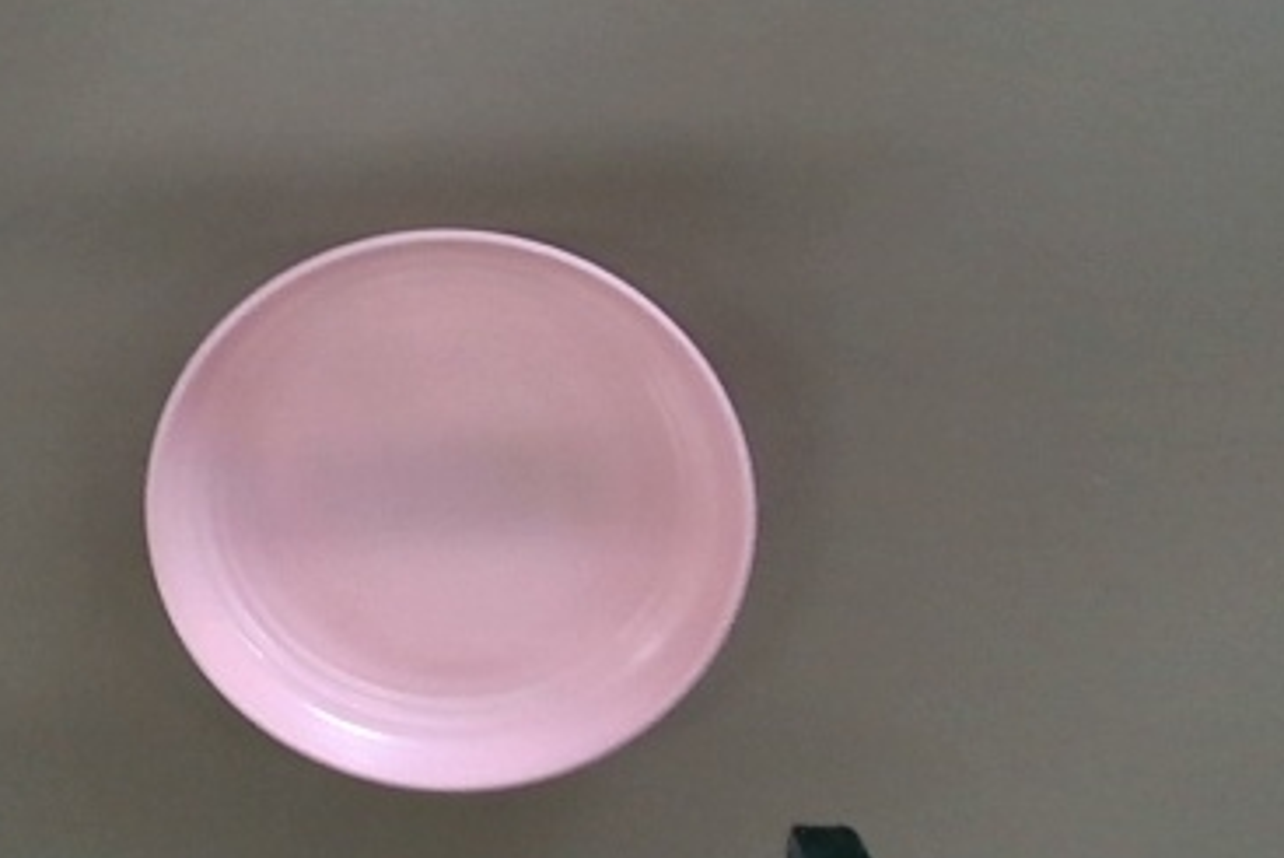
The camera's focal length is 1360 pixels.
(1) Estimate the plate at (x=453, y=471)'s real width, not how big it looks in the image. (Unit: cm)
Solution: 19.8 cm.
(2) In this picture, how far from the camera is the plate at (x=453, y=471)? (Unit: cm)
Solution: 46.1 cm.
